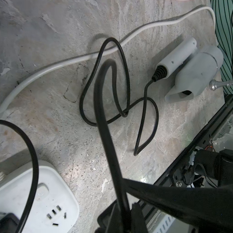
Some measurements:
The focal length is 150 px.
To bring the fingertips to the grey-white blow dryer at pixel (193, 65), the gripper must move 139 mm right, 48 mm up and 267 mm forward.
